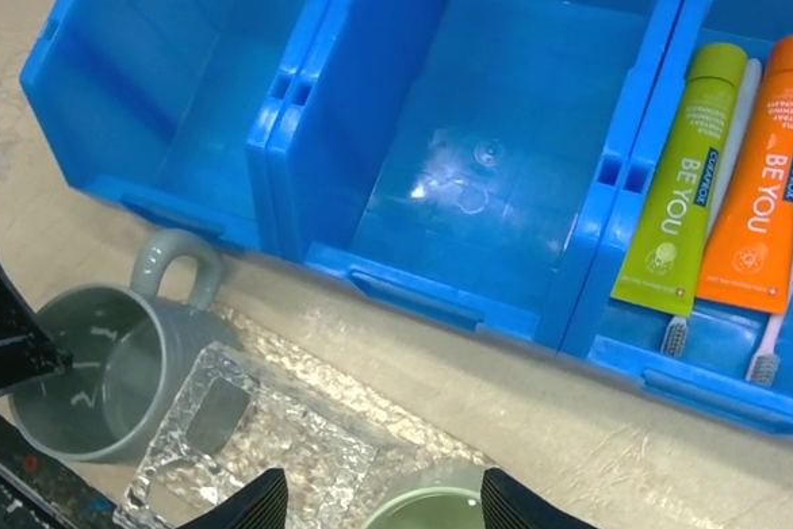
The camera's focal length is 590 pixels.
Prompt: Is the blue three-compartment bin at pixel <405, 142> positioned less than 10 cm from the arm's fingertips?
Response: no

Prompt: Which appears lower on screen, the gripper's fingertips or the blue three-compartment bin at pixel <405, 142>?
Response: In the image, the gripper's fingertips appear lower than the blue three-compartment bin at pixel <405, 142>.

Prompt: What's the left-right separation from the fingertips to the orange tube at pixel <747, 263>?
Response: Approximately 19.2 cm right.

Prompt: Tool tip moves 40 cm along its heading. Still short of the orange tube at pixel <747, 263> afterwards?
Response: no

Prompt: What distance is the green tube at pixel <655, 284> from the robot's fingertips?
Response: About 23.1 cm from the green tube at pixel <655, 284>.

